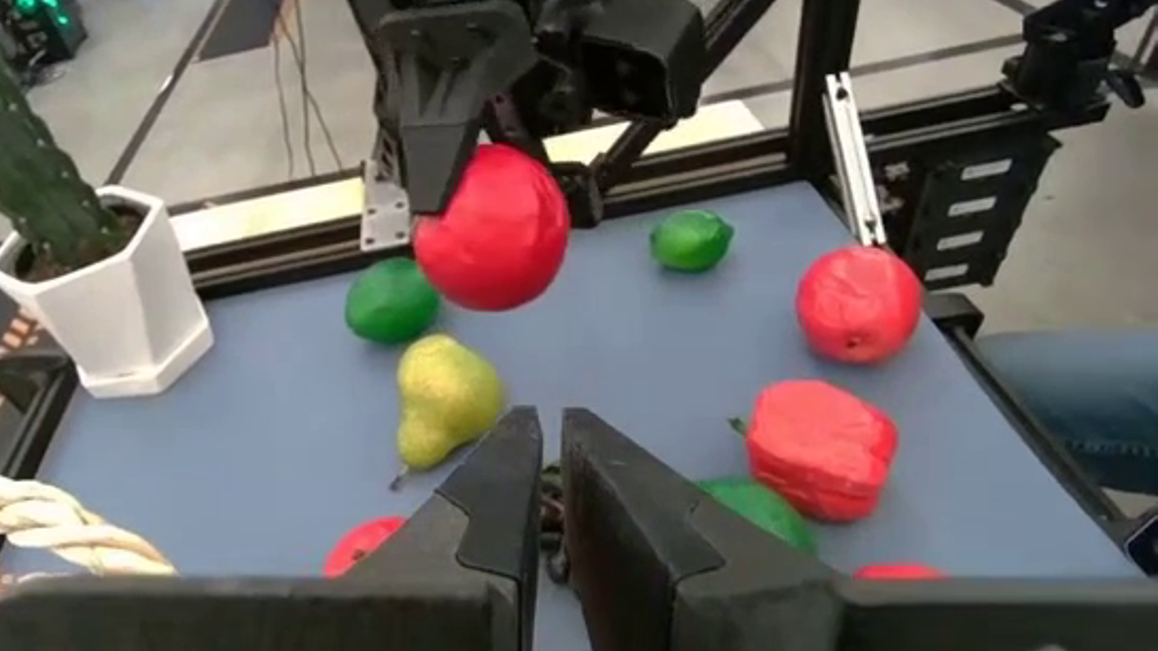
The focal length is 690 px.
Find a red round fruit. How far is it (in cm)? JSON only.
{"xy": [495, 225], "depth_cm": 25.9}
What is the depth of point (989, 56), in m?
2.463
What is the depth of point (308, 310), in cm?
66.0
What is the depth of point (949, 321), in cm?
51.1
